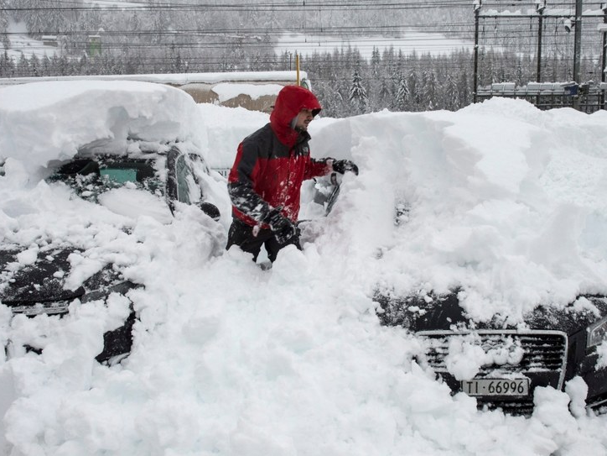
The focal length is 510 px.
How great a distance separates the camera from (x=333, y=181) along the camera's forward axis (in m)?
4.56

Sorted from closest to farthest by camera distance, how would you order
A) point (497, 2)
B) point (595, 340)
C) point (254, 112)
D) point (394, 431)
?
point (394, 431) → point (595, 340) → point (254, 112) → point (497, 2)

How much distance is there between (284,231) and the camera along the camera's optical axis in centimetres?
376

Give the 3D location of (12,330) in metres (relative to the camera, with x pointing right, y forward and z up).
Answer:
(-1.54, 2.70, -0.54)

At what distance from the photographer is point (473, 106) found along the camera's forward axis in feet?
36.9

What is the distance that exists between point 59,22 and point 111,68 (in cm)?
1881

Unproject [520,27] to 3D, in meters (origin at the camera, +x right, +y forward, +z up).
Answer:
(11.03, 25.88, 10.20)

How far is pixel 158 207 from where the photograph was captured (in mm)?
3979

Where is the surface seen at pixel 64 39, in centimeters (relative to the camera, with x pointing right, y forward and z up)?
(-2053, 4371, 1611)

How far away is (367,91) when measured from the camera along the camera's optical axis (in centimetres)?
5889

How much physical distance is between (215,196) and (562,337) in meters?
3.49

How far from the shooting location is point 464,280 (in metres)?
3.04

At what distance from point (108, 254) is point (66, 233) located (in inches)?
17.1

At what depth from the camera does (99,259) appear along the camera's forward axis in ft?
10.6

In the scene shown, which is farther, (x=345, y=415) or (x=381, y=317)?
(x=381, y=317)

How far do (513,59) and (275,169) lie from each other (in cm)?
5654

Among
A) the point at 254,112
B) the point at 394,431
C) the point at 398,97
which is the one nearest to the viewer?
the point at 394,431

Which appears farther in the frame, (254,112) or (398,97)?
(398,97)

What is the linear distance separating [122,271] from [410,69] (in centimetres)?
6884

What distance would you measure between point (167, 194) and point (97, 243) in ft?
2.82

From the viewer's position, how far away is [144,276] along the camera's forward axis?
319cm

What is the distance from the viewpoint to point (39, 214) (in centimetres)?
362

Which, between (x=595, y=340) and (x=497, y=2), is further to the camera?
(x=497, y=2)
